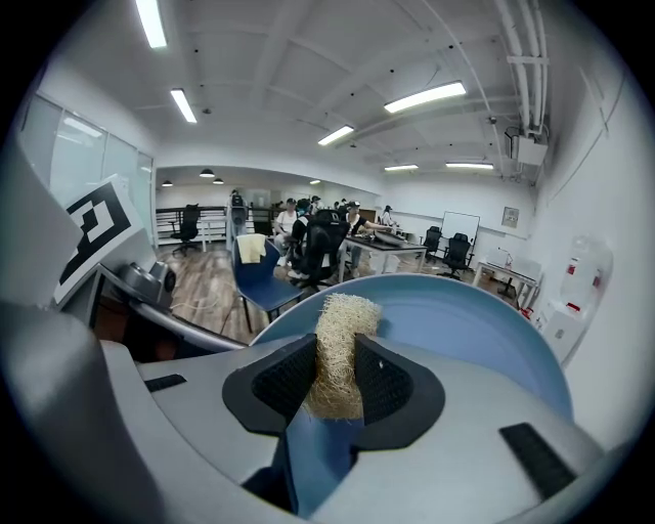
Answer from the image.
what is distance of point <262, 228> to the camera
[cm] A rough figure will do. roughly 517 cm
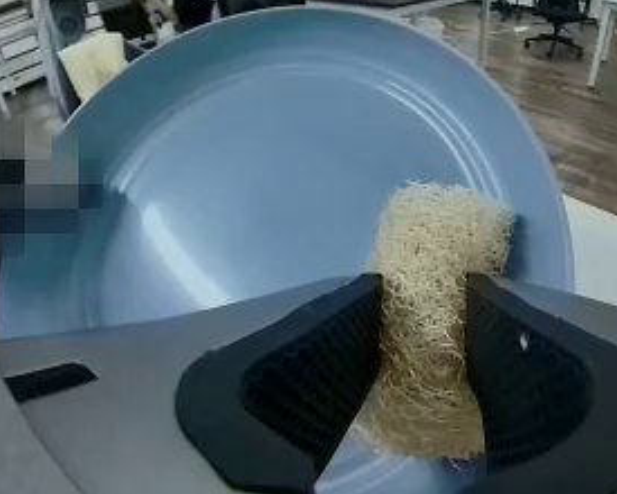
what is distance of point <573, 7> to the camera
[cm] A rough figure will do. roughly 213 cm
